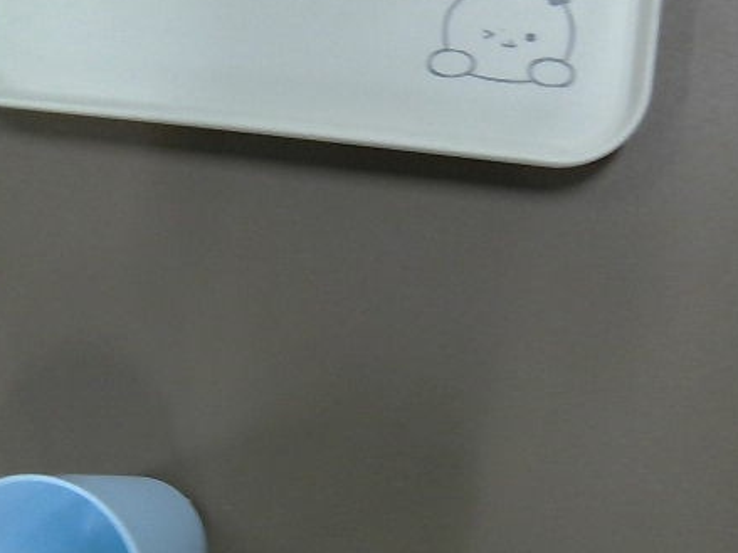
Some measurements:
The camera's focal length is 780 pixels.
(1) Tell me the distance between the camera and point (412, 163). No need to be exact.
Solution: Roughly 325 millimetres.
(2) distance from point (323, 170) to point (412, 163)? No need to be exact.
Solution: Roughly 38 millimetres.
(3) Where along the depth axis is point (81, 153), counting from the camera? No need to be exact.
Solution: Roughly 346 millimetres.
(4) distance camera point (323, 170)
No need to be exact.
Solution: Roughly 330 millimetres.
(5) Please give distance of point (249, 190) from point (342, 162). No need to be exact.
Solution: Roughly 41 millimetres.
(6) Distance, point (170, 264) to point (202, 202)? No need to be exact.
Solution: Roughly 30 millimetres.
